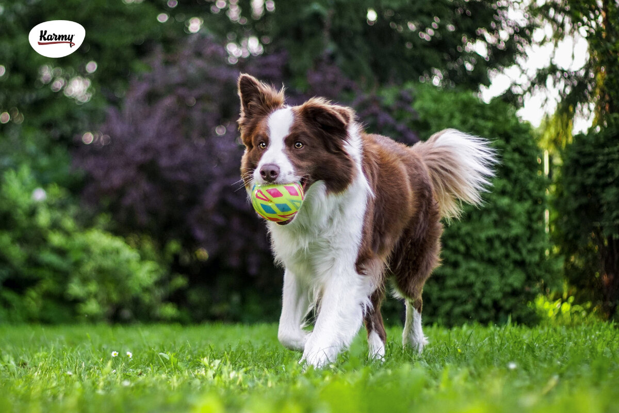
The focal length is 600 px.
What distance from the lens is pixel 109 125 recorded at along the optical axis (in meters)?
9.87

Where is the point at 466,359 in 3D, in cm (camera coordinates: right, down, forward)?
(84, 82, 322)

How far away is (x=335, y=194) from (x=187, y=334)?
383 centimetres

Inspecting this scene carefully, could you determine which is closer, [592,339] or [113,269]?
[592,339]

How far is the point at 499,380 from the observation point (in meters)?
2.32

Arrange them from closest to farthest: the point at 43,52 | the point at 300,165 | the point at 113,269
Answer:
the point at 300,165 < the point at 43,52 < the point at 113,269

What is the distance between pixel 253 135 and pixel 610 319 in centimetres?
437

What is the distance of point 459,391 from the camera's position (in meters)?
2.20

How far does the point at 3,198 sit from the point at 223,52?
4271 millimetres

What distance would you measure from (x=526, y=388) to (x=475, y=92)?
22.6 ft

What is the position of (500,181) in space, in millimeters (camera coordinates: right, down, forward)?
(2221, -292, 6984)

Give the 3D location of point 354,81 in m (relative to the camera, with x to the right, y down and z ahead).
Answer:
(0.72, -2.00, 9.61)

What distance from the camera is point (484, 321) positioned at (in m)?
7.06

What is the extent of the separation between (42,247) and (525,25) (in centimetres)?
780

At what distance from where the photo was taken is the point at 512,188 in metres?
7.09

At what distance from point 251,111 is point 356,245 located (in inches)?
46.3

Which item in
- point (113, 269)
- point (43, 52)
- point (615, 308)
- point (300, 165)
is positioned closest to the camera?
point (300, 165)

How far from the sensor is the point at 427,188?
15.5 ft

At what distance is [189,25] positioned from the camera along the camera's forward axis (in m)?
11.9

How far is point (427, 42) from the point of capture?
28.8 feet

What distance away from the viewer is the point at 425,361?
3316 millimetres

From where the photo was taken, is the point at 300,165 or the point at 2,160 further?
the point at 2,160

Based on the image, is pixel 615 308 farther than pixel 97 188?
No
